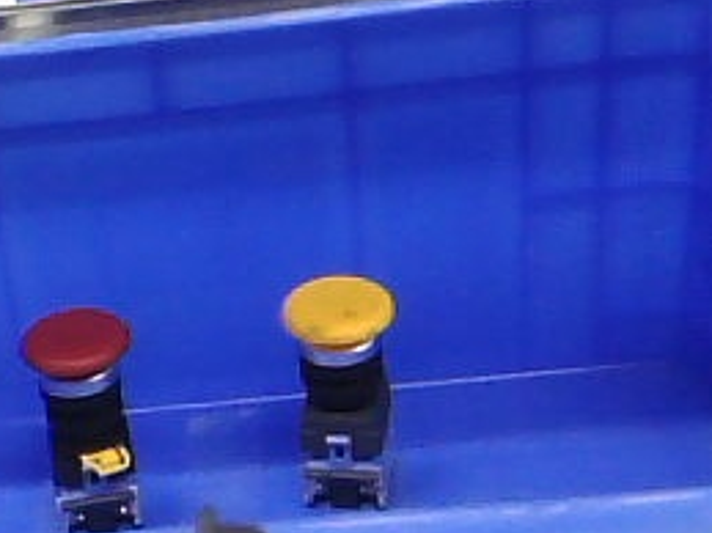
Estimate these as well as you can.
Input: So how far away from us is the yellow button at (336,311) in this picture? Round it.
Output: around 46 cm
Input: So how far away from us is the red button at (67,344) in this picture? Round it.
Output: around 46 cm
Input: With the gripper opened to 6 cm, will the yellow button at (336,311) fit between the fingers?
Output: yes
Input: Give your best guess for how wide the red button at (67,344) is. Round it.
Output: around 4 cm
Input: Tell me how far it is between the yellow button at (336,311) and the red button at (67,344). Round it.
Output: around 9 cm
